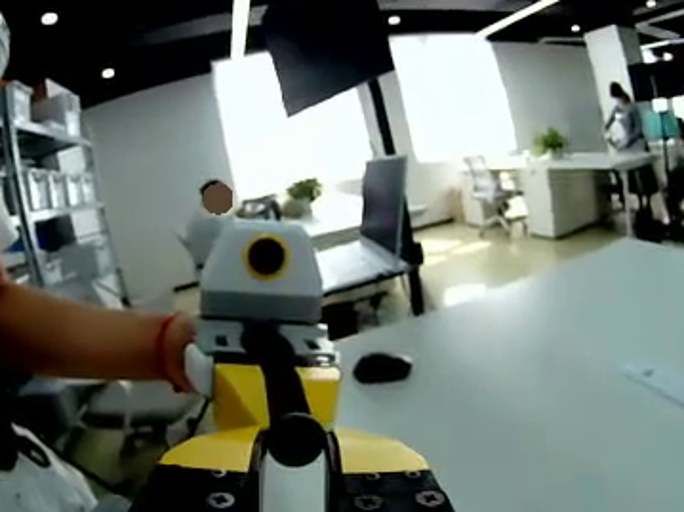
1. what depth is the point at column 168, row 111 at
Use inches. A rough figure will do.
165in
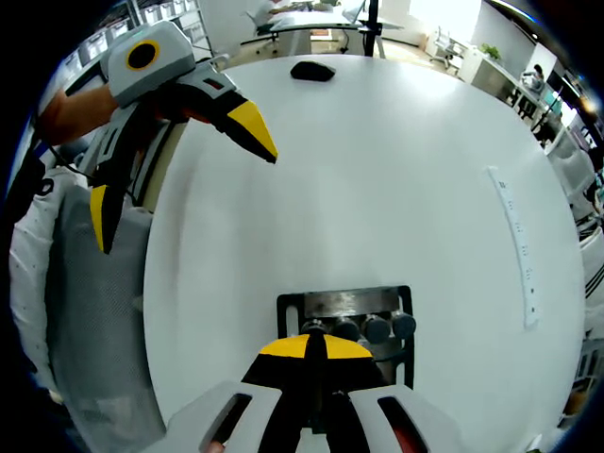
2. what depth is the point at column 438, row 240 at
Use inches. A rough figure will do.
8in
